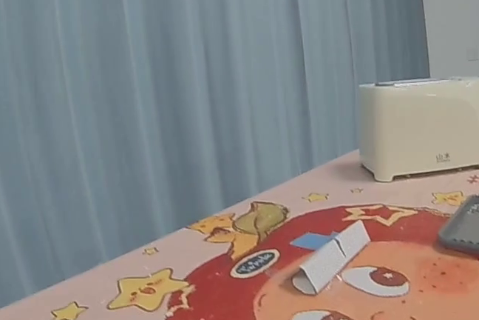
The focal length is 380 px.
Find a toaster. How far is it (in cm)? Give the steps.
Pixel: (416, 126)
Endpoints: (422, 80), (428, 171)
Apparent size = sqrt((428 - 422)**2 + (171 - 80)**2) = 91 px
True size ~ 15.1 cm
Depth = focal length * true size / apparent size = 380 * 15.1 / 91 = 63.1 cm
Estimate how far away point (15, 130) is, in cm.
73.3
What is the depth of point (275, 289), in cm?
34.5
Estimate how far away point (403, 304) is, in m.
0.298
